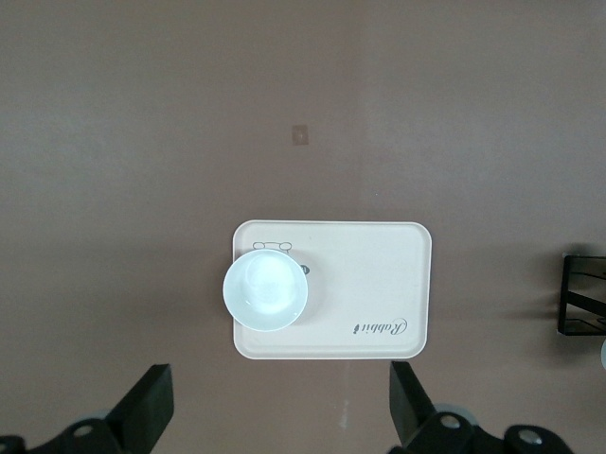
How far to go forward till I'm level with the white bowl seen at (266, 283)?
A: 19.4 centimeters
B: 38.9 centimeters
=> B
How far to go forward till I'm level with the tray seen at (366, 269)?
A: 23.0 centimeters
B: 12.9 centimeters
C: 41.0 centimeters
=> C
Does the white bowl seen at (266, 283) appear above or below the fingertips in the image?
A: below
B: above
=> B
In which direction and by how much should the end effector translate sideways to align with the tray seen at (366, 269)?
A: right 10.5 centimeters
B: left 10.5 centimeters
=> A
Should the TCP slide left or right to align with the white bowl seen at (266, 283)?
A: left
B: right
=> A
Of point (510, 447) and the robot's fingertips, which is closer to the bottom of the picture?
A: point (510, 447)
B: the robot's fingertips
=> A
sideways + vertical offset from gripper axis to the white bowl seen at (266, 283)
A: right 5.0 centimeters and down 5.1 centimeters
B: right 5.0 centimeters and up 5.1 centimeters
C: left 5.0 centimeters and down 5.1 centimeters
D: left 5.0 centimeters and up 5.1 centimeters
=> C
